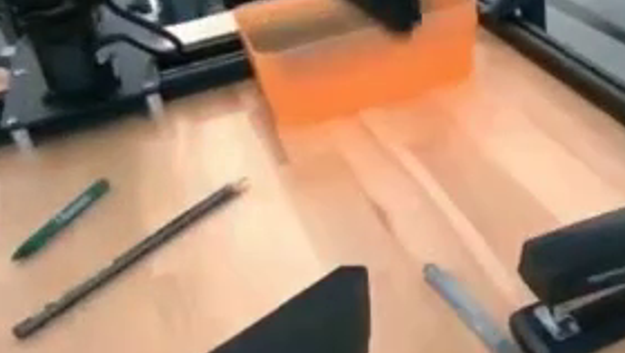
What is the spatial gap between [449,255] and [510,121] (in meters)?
0.160

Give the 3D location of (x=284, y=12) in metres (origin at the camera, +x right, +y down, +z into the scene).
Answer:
(-0.022, -0.146, 0.665)

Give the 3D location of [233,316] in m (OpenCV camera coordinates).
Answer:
(-0.042, 0.077, 0.419)

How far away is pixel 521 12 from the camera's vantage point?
667 millimetres

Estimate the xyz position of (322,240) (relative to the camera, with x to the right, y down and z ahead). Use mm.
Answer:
(8, 40, 461)

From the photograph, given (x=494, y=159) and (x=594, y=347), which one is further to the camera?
(x=494, y=159)

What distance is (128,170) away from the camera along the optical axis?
583 mm

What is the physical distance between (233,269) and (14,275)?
14.2cm

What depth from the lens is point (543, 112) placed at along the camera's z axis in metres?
0.536

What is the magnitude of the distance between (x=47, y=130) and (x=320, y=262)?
31.5 centimetres

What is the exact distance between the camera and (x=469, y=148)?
51.4cm

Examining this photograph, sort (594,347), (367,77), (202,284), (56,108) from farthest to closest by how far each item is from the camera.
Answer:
(56,108) > (367,77) > (202,284) > (594,347)

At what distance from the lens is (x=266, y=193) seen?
51.8 cm

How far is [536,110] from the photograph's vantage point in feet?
1.775

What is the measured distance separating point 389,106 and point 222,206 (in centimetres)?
16.5

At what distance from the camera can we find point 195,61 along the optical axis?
0.711m

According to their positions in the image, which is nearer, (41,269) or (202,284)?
(202,284)

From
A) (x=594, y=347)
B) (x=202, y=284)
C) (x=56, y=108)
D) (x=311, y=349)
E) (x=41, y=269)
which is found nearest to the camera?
(x=311, y=349)

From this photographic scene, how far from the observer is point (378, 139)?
551 millimetres

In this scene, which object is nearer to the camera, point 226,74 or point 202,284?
point 202,284

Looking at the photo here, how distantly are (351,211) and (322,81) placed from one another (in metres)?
0.139

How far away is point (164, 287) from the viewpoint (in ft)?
1.494

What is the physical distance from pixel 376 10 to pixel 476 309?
0.540 feet
